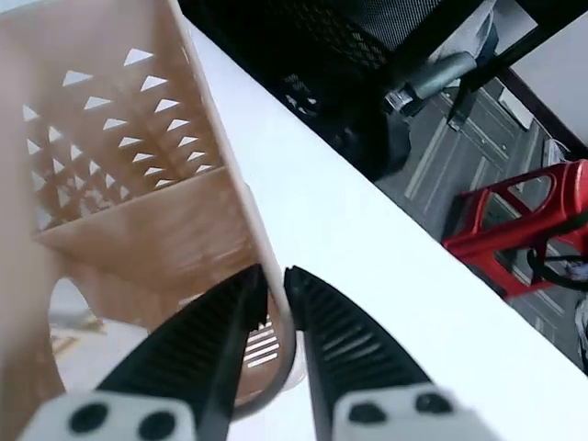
Which object, the red stool at pixel column 524, row 231 or the spot at pixel column 439, row 326, has more distance to the camera?

the red stool at pixel column 524, row 231

Please report the distance between the lens and the spot at pixel column 239, row 107. No need to be exact.

around 38 cm

Need depth of the spot at pixel column 514, row 399 from the camera. No need to be exact.

around 39 cm

Compute the depth of the spot at pixel column 472, row 204 in camera coordinates. No need to be exact.

around 147 cm

